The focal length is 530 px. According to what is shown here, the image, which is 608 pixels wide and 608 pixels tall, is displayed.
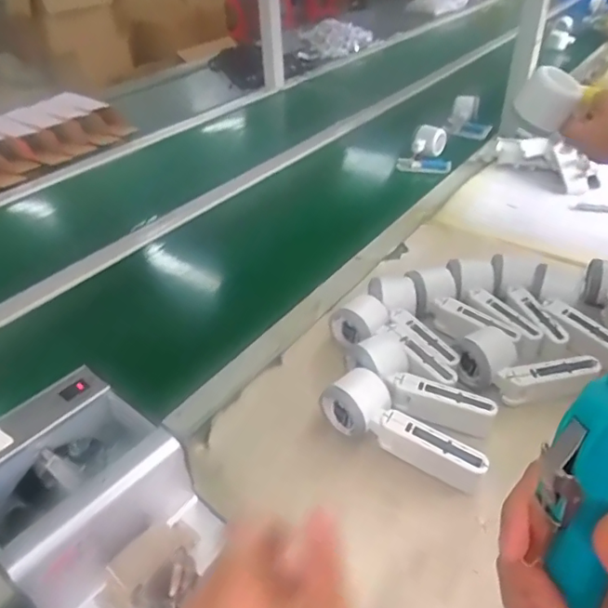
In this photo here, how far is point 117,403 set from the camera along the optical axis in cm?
40.2

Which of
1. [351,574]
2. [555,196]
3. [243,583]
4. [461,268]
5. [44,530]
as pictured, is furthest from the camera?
[555,196]

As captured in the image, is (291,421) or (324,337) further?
(324,337)

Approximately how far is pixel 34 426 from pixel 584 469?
1.149ft

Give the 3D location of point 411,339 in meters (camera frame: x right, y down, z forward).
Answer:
(0.120, 0.040, 0.589)

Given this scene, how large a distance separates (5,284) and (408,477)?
2.887 ft

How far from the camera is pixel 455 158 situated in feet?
3.88

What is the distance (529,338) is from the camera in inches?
23.30

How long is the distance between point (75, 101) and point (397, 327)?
104.2 cm

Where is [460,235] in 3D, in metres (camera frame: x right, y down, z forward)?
(0.243, -0.106, 0.821)

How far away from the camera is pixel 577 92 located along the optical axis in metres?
0.54

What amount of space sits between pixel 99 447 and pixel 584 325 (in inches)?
20.47

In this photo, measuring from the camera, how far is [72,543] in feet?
1.05

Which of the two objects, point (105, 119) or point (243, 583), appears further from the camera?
point (105, 119)

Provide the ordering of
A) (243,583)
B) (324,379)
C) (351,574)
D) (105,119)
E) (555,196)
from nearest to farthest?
(243,583) < (351,574) < (324,379) < (555,196) < (105,119)

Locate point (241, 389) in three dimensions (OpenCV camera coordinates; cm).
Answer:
(-7.0, 9.4, 58.6)

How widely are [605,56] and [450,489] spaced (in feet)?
5.16

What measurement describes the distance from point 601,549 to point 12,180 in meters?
1.15

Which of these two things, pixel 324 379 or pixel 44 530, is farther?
pixel 324 379

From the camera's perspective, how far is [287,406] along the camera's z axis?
569mm

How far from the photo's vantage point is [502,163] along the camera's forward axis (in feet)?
3.25

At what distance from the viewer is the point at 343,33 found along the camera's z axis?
69.85 inches

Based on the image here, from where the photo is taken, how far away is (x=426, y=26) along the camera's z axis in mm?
2259
